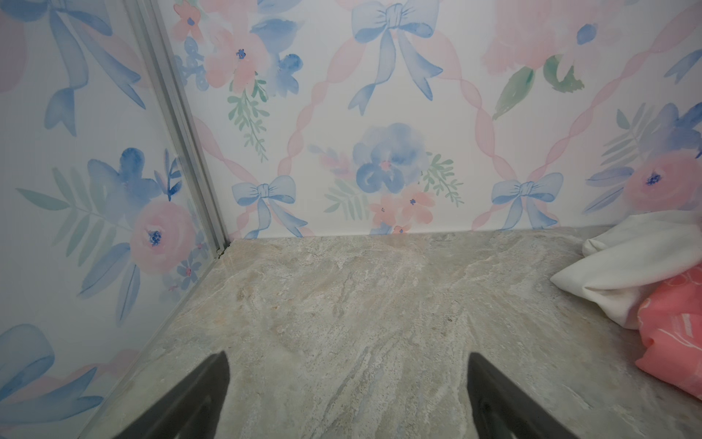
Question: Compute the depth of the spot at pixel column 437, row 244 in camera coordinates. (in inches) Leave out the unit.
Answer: 19.7

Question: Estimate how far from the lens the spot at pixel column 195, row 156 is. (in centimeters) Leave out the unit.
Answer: 48.4

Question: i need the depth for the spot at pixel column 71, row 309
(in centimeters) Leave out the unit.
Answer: 29.4

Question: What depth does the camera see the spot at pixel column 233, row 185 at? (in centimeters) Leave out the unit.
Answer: 53.7

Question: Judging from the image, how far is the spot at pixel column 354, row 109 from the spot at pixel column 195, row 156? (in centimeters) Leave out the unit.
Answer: 32.3

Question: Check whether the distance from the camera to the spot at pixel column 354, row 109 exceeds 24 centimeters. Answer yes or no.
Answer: Yes

